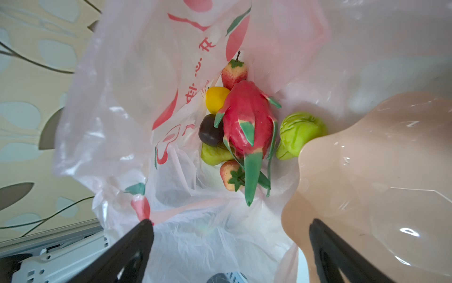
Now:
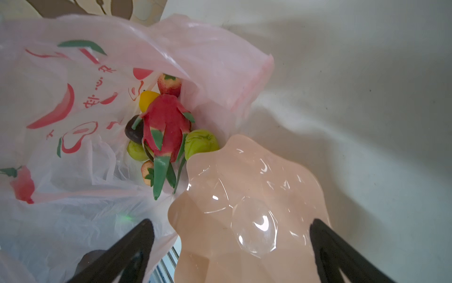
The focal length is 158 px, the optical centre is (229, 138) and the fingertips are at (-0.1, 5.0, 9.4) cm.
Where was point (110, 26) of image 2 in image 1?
out of view
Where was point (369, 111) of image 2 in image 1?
out of view
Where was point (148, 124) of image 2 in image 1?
[232, 118]
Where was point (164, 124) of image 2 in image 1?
[253, 114]
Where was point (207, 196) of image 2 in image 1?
[328, 193]
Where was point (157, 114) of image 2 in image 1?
[241, 105]
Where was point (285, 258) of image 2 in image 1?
out of view
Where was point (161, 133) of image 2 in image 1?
[252, 125]
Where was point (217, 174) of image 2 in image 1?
[340, 163]
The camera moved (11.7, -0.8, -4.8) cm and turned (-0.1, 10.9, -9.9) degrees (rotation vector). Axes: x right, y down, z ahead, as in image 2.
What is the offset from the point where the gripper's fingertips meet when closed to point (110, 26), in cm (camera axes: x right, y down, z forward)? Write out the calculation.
Match in image 1: out of view, so can't triangulate
Depth ~ 11.1 cm
Right of the camera ~ -8.4 cm
Down from the camera ~ -7.4 cm
Offset = (right, down, depth) - fingertips = (-8.4, -7.4, 11.1) - (-0.1, 5.0, 9.4) = (-8.3, -12.4, 1.7) cm
Between the fingers? no
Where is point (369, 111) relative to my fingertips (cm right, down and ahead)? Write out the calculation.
Match in image 1: out of view, so can't triangulate
Depth ~ 19.5 cm
Right of the camera ~ 17.2 cm
Down from the camera ~ -3.1 cm
Offset = (right, down, depth) - fingertips = (17.2, -3.1, 19.5) - (-0.1, 5.0, 9.4) = (17.3, -8.1, 10.1) cm
Between the fingers? no
